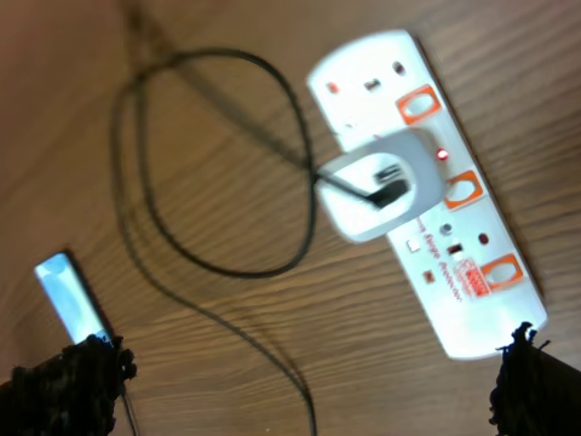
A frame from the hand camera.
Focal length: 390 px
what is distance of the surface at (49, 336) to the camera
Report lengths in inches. Looks like 21.2 in.
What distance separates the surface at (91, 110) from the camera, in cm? I'd say 38.2 cm.
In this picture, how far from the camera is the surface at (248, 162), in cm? Approximately 31.3 cm.
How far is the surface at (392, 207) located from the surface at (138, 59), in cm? ~25.9 cm
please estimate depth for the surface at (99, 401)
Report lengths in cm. It's about 8.8 cm away.
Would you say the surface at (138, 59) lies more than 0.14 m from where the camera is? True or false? True.
